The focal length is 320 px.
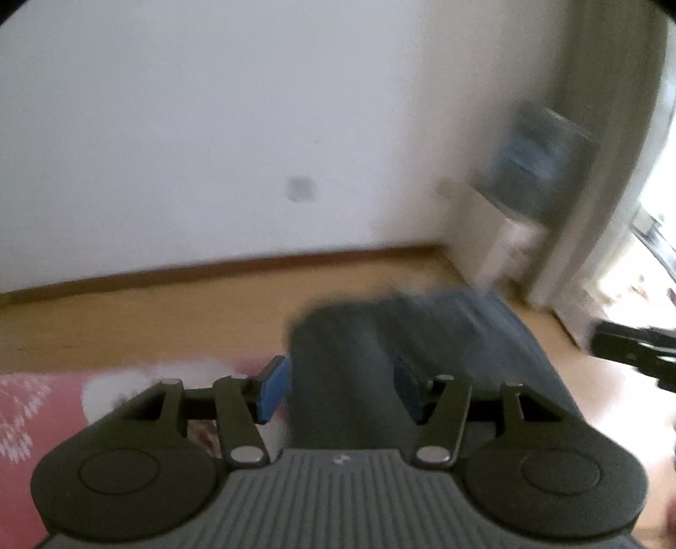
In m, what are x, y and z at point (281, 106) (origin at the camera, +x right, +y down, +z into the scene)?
(-0.179, -0.540, 0.811)

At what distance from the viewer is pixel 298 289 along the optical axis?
1152 millimetres

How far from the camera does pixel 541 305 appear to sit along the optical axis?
119.1cm

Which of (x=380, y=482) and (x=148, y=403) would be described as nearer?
(x=380, y=482)

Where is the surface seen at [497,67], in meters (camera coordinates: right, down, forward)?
(0.536, -0.755, 0.773)

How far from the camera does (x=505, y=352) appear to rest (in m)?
0.264

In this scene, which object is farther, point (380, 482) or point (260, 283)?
point (260, 283)

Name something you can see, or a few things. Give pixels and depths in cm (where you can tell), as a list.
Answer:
- corner cabinet [503, 245]: 103.8 cm
- pink floral bed [38, 406]
- dark grey garment [423, 338]: 27.5 cm

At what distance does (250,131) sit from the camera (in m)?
0.845

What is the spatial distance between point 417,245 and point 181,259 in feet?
3.255

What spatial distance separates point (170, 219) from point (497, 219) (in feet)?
3.903

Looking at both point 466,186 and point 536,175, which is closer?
point 536,175

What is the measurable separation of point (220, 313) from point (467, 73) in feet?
3.879

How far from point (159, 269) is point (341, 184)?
75.9 cm

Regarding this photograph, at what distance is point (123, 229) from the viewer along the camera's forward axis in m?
0.936

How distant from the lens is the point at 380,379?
0.247 meters

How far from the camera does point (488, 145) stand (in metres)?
1.010

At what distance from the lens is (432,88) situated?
2.745 feet
